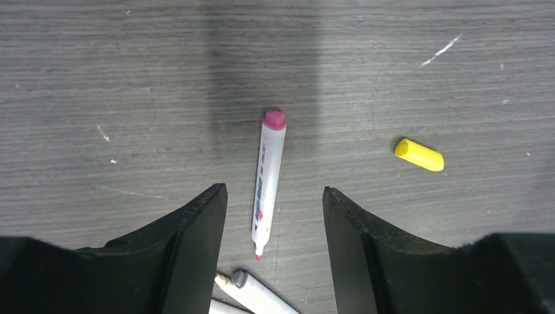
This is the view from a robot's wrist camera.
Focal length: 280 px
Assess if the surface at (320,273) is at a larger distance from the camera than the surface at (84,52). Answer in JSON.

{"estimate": true}

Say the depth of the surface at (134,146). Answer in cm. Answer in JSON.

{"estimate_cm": 15.6}

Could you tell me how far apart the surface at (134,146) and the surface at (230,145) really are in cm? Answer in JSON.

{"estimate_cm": 5.2}

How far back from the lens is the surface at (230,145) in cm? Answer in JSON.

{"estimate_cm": 16.3}

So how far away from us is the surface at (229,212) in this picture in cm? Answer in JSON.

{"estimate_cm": 18.8}

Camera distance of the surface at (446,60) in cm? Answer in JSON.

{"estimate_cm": 15.5}

